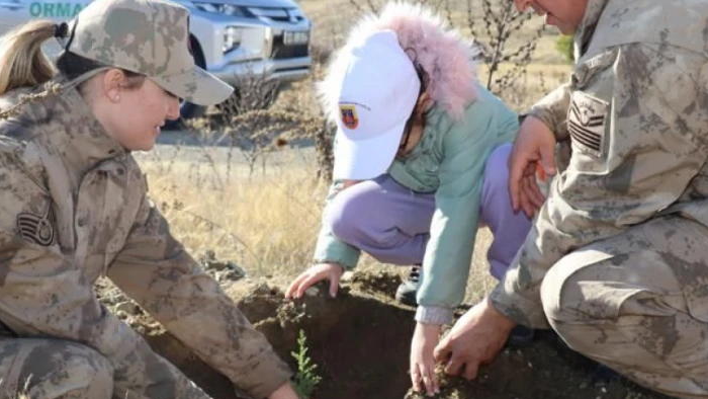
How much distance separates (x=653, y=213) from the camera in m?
2.94

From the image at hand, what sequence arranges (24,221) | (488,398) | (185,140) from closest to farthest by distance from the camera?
(24,221) → (488,398) → (185,140)

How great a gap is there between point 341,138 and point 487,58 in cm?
246

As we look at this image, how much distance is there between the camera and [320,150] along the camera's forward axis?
21.3 feet

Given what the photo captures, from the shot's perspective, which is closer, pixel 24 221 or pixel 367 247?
pixel 24 221

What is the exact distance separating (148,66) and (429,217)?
124 cm

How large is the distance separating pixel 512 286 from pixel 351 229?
900 millimetres

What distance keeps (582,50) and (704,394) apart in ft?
2.91

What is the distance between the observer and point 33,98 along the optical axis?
285 centimetres

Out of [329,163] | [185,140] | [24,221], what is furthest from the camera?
[185,140]

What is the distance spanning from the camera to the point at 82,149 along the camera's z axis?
3096mm

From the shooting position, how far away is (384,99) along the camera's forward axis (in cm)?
341

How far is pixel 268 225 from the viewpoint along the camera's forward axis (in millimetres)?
5775

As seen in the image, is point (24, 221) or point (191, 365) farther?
point (191, 365)

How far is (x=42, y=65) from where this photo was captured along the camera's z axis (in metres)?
3.20

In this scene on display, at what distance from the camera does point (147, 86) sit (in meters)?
3.14

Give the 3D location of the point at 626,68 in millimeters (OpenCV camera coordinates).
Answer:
(604, -290, 2773)

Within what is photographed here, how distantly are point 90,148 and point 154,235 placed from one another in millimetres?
390

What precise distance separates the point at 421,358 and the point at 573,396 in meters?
0.44

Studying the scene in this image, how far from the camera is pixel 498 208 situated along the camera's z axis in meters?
3.73

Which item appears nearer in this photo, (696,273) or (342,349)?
(696,273)

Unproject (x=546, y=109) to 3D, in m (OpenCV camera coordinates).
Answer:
(0.53, -0.25, 3.46)

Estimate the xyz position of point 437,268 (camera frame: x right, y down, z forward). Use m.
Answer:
(0.22, 0.19, 3.36)
